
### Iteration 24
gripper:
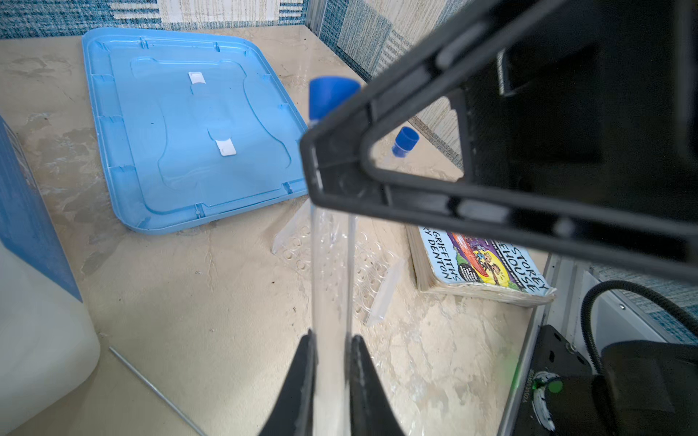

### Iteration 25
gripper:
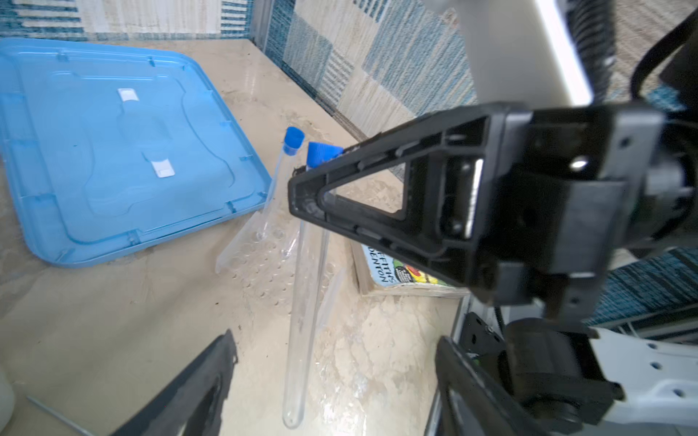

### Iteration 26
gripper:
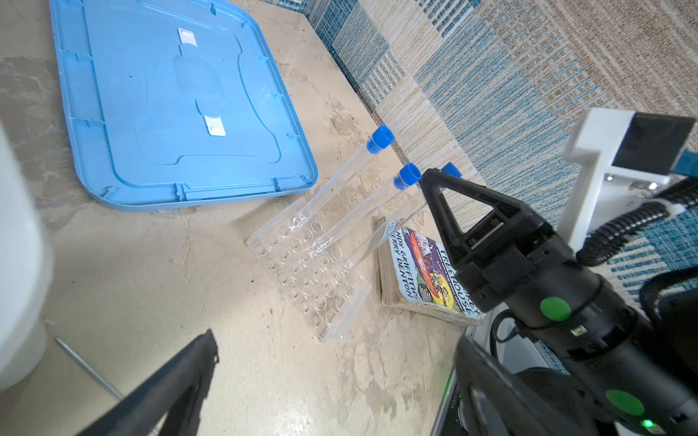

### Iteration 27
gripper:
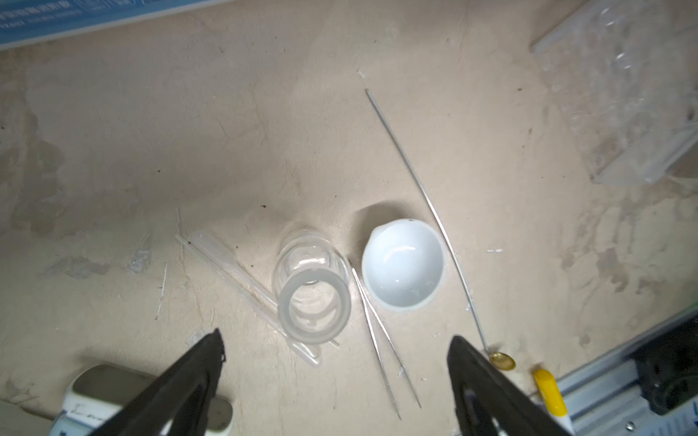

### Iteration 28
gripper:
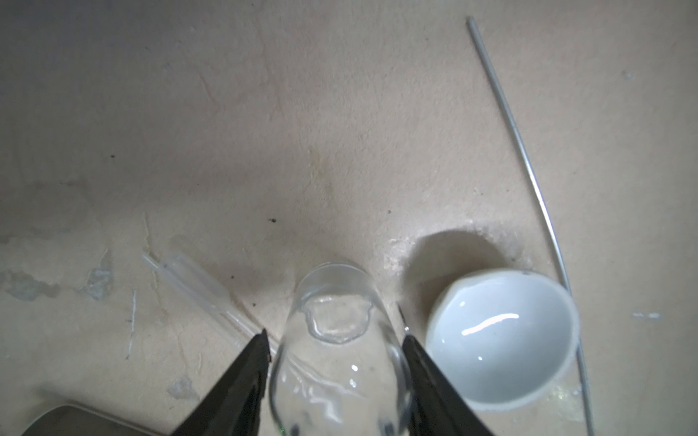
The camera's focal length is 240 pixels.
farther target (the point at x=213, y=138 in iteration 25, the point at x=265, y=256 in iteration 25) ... The point at x=213, y=138 in iteration 25.
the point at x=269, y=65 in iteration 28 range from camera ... 10.1 cm.
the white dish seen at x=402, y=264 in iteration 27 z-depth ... 18.9 cm.
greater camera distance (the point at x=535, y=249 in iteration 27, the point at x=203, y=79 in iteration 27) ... The point at x=535, y=249 in iteration 27.
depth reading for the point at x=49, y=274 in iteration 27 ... 16.7 cm.
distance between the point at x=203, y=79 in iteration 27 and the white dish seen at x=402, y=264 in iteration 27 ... 19.1 cm.
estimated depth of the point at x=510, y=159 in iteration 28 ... 11.0 cm.
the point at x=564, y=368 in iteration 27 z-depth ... 23.9 cm.
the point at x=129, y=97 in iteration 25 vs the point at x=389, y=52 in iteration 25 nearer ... The point at x=129, y=97 in iteration 25.
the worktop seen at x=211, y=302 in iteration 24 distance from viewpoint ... 23.2 cm.
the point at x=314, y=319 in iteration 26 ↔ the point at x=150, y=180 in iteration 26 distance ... 20.9 cm.
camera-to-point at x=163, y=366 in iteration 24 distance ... 19.8 cm.
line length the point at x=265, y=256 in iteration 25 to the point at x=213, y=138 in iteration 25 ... 19.5 cm.
